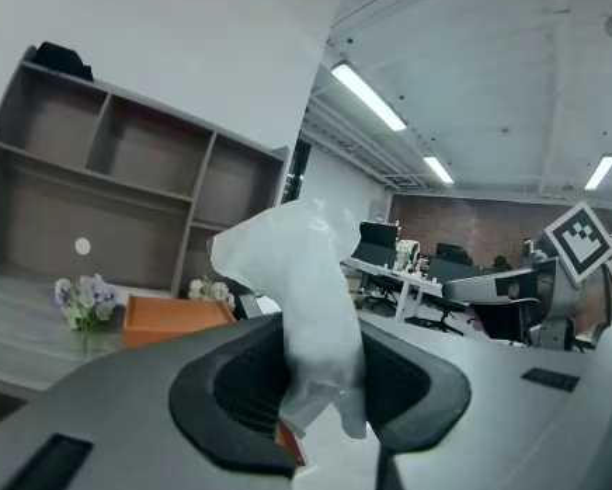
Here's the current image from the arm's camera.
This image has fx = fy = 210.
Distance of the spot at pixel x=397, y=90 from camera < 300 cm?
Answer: Yes
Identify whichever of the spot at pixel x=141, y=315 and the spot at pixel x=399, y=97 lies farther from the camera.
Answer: The spot at pixel x=399, y=97
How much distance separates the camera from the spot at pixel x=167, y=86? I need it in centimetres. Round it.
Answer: 49 cm
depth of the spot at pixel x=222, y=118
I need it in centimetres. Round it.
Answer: 63 cm
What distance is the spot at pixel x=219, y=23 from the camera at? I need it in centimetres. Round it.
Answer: 49 cm
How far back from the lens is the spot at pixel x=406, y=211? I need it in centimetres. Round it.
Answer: 514 cm
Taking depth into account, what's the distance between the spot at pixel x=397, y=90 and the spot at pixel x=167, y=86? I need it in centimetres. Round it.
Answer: 252 cm
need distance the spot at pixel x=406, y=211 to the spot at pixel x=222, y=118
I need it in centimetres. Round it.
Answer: 540 cm
